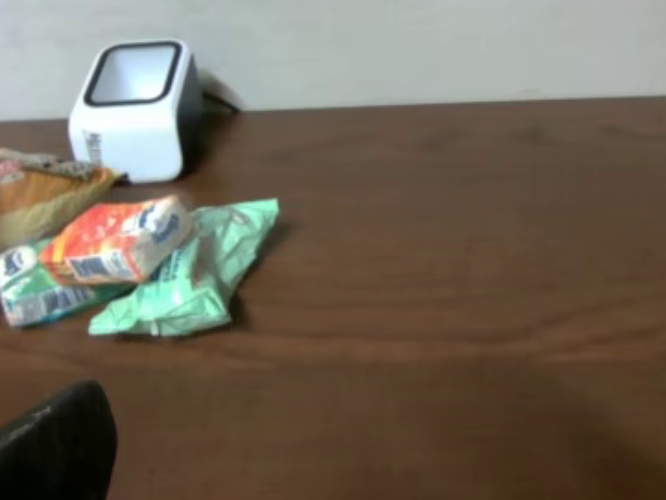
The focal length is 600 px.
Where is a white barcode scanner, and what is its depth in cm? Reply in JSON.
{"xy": [135, 124], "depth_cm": 46.9}
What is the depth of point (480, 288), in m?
0.362
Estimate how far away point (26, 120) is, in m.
0.626
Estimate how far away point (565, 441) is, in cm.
26.9
